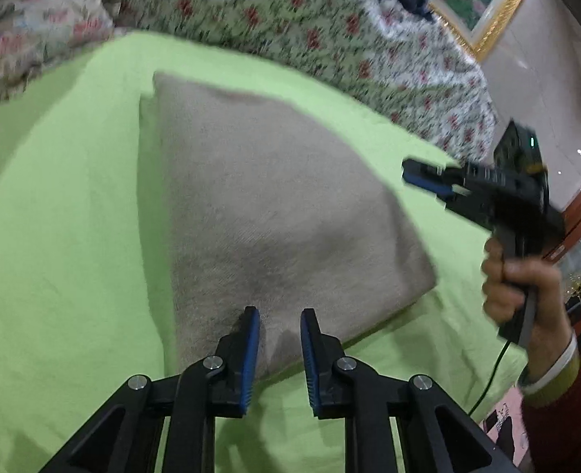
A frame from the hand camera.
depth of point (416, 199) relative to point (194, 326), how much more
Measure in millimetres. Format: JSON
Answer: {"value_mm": 315}
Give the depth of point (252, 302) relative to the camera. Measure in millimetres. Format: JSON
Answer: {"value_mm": 133}
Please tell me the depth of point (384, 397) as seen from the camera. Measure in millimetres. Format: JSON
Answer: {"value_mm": 61}
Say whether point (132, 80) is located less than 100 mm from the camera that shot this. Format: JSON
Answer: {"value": false}
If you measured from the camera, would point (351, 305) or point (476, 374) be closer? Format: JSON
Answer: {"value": "point (351, 305)"}
